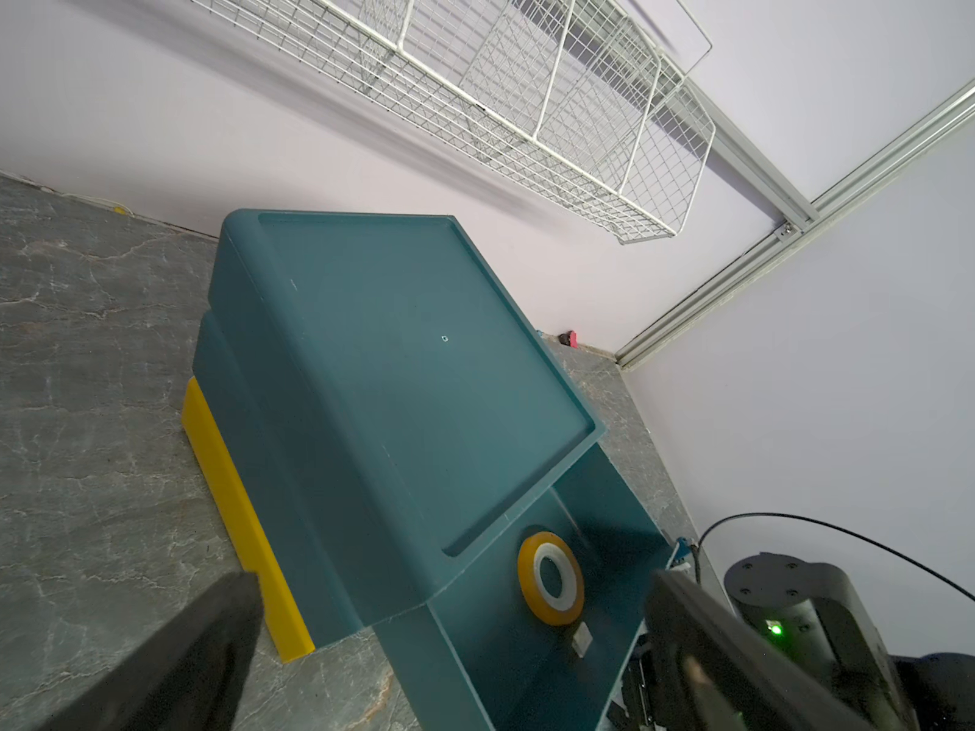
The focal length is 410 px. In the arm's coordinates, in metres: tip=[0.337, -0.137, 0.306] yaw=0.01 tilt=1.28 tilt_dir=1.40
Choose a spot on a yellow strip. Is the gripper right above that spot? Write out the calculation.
Yellow strip: at (255, 554)
Where the gripper would land: (217, 713)
Error right in the picture ≈ -0.011 m, after correcting for the viewing angle (in raw pixels, the point is right of the landing spot)
Error up in the picture ≈ 0.078 m
Picture right, in the arm's axes = (cos(yaw), sin(yaw)) = (cos(0.01), sin(0.01)) = (1.000, 0.010)
Picture up, in the arm's axes = (-sin(yaw), cos(yaw)) = (-0.010, 1.000)
Move = error right * picture right + error up * picture up = -0.011 * (1.000, 0.010) + 0.078 * (-0.010, 1.000) = (-0.012, 0.078) m
New position = tip + move = (0.337, -0.137) + (-0.012, 0.078) = (0.325, -0.059) m
Length of the move = sqrt((-0.012)^2 + 0.078^2) = 0.079 m
Lined up (within 0.02 m)? 0.079 >= 0.02, so no
